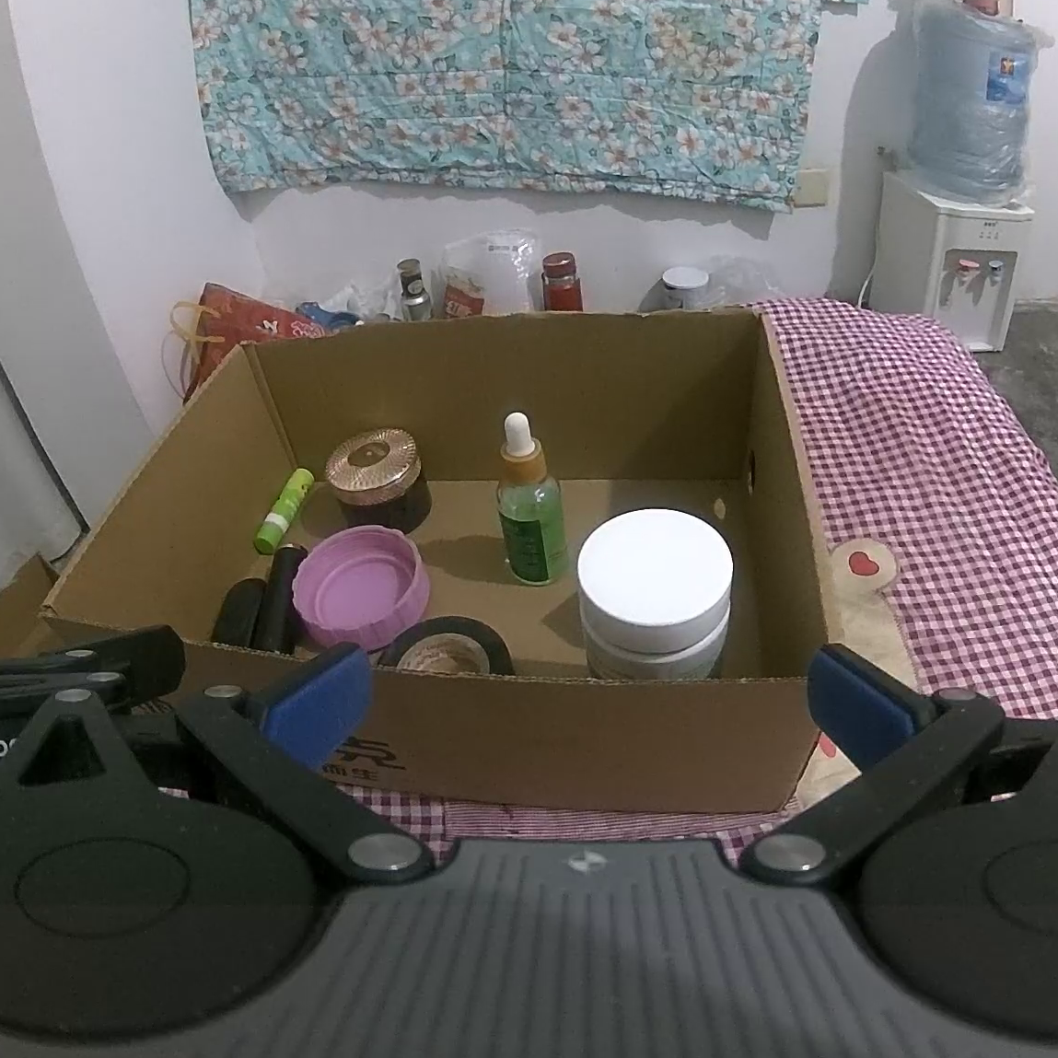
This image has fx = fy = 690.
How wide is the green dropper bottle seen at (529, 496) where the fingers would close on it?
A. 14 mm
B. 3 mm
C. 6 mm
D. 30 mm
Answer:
D
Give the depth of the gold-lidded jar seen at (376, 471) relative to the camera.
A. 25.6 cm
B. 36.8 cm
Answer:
B
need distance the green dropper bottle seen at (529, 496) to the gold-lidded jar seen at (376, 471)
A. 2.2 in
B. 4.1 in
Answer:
B
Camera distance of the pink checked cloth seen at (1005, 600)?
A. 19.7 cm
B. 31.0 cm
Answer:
B
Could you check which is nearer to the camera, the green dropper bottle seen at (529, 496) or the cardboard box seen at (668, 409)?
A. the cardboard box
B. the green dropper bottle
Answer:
B
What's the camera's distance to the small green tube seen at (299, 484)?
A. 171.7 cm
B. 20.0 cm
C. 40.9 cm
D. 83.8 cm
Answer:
C
